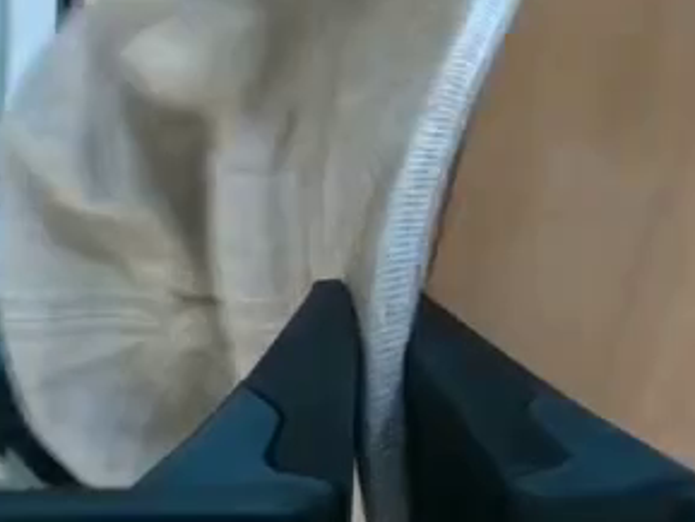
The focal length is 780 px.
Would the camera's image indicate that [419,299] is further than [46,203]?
No

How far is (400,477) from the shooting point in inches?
3.63

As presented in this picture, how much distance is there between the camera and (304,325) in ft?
0.294

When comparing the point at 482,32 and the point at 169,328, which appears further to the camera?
the point at 169,328

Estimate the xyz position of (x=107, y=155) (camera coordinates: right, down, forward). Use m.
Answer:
(-0.064, -0.028, 0.204)

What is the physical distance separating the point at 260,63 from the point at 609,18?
8.1 cm

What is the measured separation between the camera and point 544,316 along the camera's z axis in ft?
0.659

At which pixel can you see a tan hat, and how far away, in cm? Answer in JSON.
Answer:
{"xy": [193, 222], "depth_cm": 20.6}

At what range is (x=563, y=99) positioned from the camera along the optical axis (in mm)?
184

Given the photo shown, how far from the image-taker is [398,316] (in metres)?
0.092

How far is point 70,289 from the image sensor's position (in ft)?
0.687

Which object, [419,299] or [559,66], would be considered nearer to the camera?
[419,299]

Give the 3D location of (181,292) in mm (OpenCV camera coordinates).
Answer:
(-46, 8, 214)

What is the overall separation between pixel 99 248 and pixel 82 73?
0.047 metres

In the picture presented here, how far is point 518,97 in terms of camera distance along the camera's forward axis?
19.1 cm

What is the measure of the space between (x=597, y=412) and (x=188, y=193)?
11.7 cm

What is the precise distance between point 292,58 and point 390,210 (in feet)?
0.329

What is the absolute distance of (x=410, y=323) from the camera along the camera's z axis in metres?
0.091
